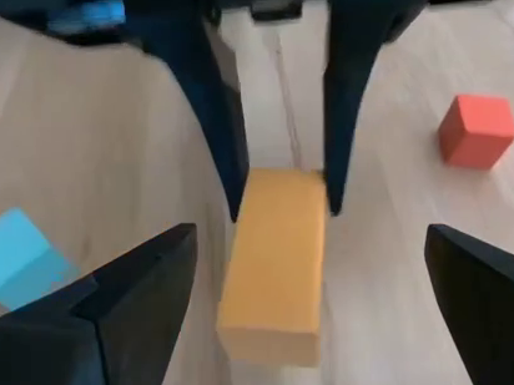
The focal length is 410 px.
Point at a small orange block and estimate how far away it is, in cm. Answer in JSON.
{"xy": [477, 133], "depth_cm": 22.0}
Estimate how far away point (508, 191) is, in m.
0.232
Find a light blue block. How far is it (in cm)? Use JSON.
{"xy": [9, 258], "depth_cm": 17.1}
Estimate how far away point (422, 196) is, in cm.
22.9
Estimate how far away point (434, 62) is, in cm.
29.5
